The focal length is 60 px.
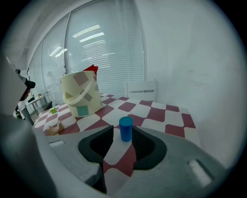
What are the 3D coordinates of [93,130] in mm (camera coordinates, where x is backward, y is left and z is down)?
(-77, 46, 51)

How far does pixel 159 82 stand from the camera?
59.6cm

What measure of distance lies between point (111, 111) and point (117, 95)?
1.554 ft

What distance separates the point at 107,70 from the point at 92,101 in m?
0.508

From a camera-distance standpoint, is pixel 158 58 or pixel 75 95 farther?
pixel 158 58

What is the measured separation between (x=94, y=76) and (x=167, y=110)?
36.8 cm

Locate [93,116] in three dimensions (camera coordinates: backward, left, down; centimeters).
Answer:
(-23.3, 12.7, 8.2)

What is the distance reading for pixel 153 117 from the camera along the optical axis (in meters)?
0.201

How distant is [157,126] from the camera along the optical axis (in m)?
0.162

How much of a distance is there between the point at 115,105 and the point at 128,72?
1.491 feet

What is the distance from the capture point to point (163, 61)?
1.651ft

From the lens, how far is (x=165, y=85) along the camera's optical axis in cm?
59.4

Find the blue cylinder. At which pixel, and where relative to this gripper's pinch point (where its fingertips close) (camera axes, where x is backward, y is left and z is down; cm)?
(126, 128), offset (-0.7, -1.5, 1.2)

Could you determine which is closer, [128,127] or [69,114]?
[128,127]

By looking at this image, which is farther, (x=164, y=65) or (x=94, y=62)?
(x=94, y=62)

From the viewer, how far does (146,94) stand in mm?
639

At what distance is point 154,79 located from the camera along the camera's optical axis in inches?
23.31

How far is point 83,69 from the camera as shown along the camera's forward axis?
63.0 centimetres
